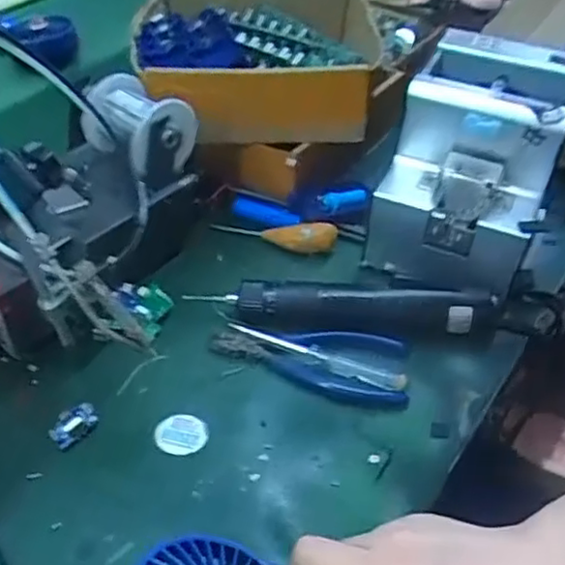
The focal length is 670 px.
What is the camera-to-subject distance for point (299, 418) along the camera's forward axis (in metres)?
0.479

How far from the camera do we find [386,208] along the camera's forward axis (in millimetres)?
546

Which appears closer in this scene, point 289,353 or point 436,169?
point 289,353

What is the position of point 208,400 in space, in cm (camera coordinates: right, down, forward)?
(-5.4, 8.6, 48.6)

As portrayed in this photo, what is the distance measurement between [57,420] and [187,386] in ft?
0.309

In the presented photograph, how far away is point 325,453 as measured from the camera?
0.459m

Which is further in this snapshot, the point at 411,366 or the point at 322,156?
the point at 322,156

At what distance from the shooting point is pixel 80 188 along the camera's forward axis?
1.670ft

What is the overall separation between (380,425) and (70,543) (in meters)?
0.219

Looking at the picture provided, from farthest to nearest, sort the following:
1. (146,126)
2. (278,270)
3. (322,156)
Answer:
(322,156) > (278,270) > (146,126)

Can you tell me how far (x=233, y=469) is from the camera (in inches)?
17.58

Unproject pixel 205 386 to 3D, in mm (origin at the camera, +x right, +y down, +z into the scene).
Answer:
(-57, 77, 494)

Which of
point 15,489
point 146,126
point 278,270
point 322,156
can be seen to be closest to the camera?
point 15,489

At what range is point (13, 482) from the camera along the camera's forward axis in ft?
1.430

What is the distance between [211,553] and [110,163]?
32.4 centimetres

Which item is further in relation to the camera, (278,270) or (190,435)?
(278,270)

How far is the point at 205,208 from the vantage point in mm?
626

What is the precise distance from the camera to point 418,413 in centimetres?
48.2

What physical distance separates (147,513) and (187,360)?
0.124 meters

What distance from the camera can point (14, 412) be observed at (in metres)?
0.481

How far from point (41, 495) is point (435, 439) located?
0.881 feet

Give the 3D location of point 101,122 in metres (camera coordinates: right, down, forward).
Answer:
(-0.140, -0.123, 0.519)

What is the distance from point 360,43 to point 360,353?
0.380m
